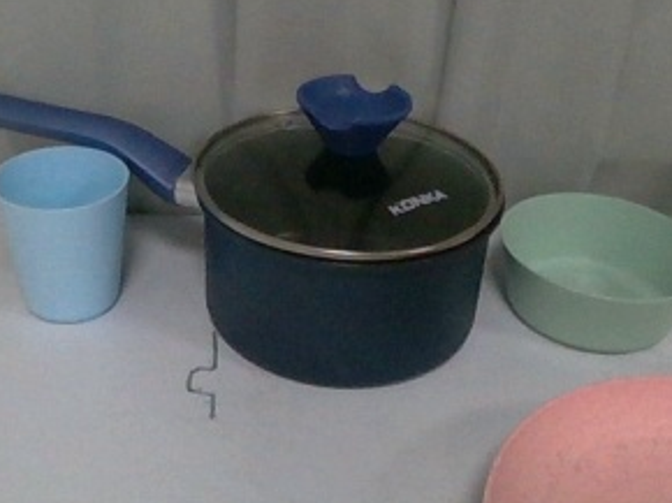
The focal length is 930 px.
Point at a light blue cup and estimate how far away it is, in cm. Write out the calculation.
Pixel: (63, 281)
Endpoints: (60, 147), (60, 321)
Size in pixels = 321 - 147 = 174 px
Physical size ≈ 10.2 cm
Distance = focal length × physical size / size in pixels = 930 × 10.2 / 174 = 54.5 cm
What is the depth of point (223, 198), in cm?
48.7
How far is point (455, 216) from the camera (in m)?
0.47
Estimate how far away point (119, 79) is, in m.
0.57
